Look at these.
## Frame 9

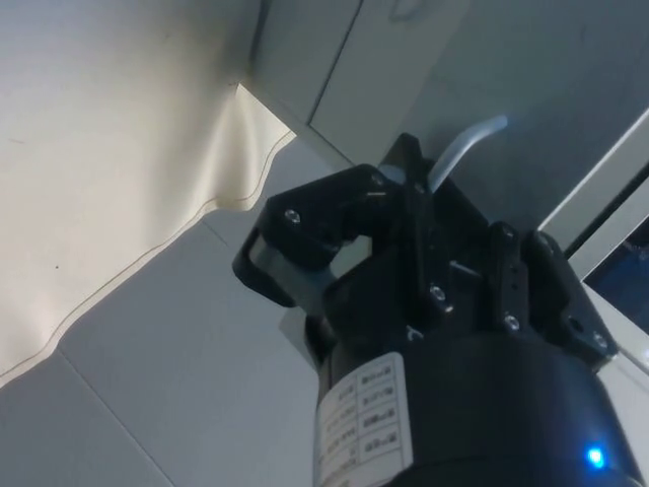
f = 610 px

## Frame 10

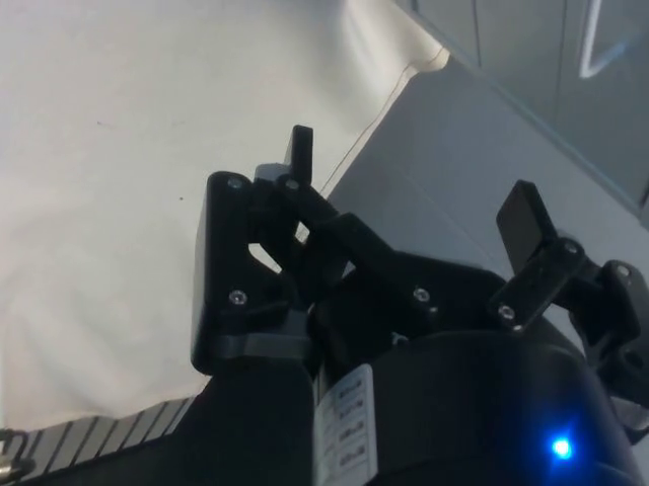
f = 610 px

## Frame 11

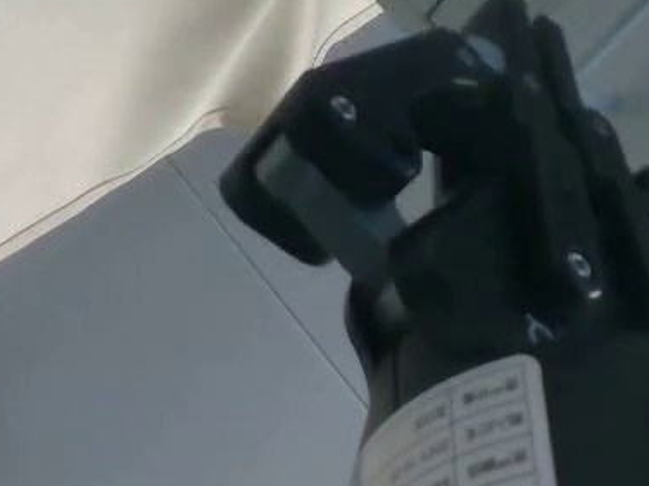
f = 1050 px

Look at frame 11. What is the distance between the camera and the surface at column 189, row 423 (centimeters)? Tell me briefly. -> Approximately 130.1 centimeters.
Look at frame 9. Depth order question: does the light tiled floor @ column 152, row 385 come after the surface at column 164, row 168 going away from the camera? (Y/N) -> Y.
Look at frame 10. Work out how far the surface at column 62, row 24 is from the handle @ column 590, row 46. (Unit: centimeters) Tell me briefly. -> About 35.1 centimeters apart.
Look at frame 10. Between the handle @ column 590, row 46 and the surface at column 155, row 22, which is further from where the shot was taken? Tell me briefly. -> The surface at column 155, row 22, it's more distant.
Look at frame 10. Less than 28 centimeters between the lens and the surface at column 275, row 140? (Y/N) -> N.
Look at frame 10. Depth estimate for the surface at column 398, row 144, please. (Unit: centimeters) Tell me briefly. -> Around 147.7 centimeters.
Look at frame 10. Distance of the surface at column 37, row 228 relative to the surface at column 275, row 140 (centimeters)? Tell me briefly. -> About 24.9 centimeters apart.
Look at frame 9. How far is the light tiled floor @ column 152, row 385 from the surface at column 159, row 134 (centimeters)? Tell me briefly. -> Around 85.5 centimeters.
